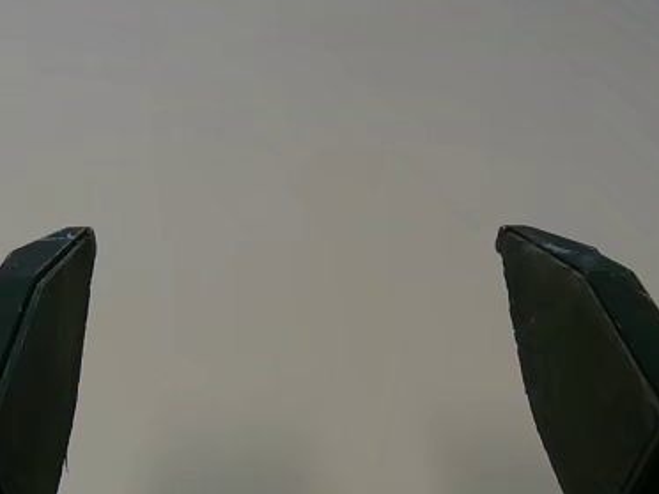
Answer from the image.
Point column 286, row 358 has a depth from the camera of 22.4 cm.
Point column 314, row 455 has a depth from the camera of 19.7 cm.
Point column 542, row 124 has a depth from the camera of 36.5 cm.
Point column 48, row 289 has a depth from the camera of 9.3 cm.
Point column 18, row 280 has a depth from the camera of 9.2 cm.
